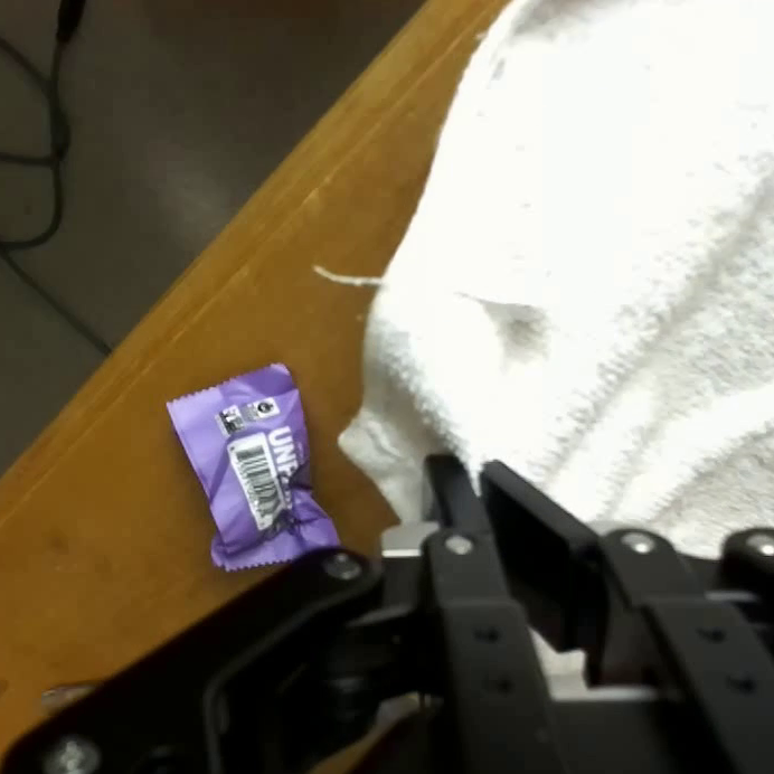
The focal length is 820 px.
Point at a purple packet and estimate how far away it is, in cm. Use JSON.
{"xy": [241, 426], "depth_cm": 27.6}
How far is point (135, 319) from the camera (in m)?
1.248
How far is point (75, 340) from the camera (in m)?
1.300
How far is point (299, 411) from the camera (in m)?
0.284
